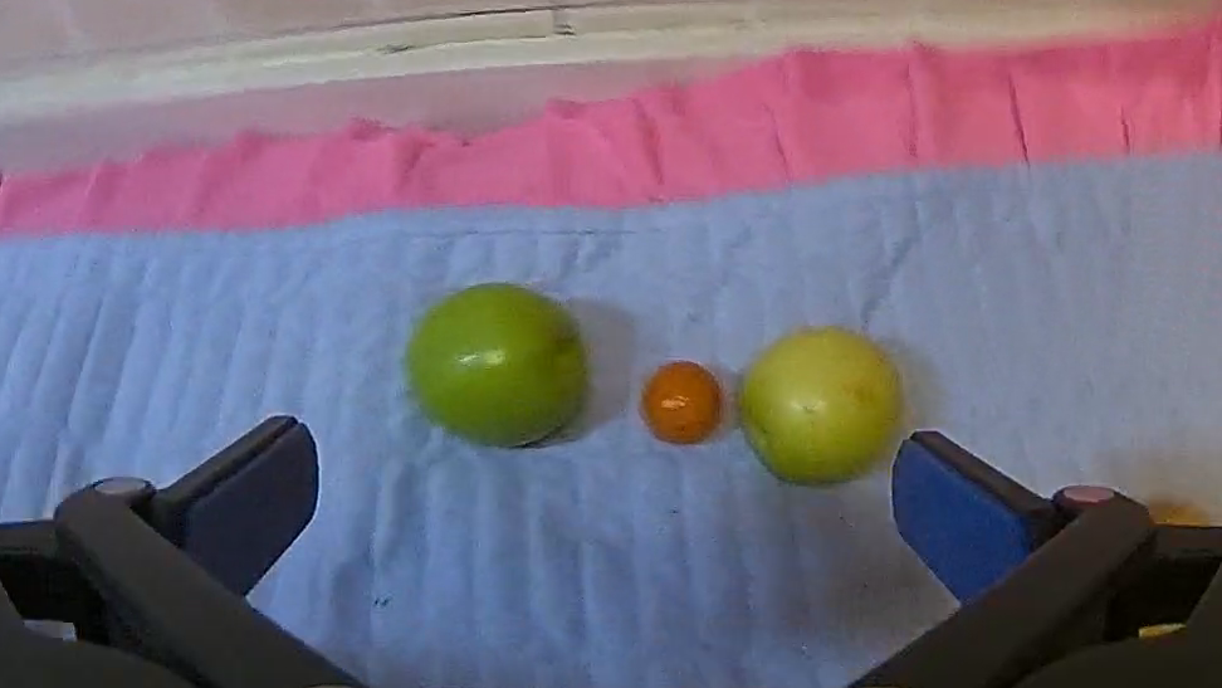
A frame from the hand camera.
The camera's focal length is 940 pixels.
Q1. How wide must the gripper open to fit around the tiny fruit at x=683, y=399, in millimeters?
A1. 24 mm

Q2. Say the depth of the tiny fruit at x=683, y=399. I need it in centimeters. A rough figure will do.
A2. 27 cm

